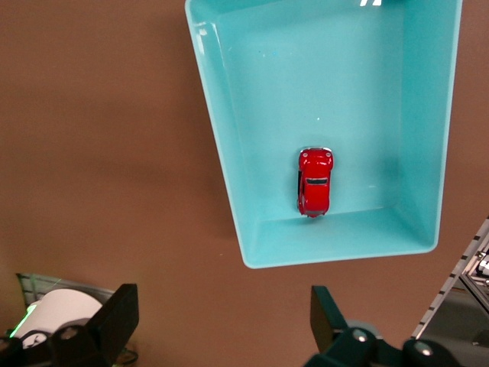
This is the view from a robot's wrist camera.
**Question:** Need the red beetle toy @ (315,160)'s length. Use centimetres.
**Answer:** ~10.2 centimetres

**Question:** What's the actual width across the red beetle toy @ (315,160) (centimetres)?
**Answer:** ~4.3 centimetres

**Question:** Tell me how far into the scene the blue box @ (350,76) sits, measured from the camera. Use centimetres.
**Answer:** ~37.3 centimetres

